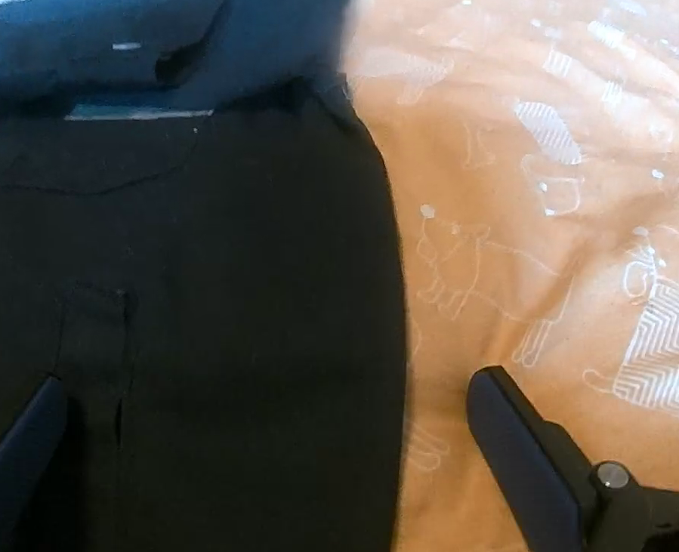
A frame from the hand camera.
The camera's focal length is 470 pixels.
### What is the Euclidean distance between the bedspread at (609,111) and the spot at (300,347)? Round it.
17 cm.

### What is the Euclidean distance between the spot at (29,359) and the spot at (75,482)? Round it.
4 cm.

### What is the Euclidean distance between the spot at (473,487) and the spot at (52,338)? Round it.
13 cm.

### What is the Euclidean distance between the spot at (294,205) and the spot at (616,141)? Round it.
14 cm.

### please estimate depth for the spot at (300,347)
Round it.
12 cm.

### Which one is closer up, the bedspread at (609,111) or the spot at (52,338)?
The spot at (52,338).

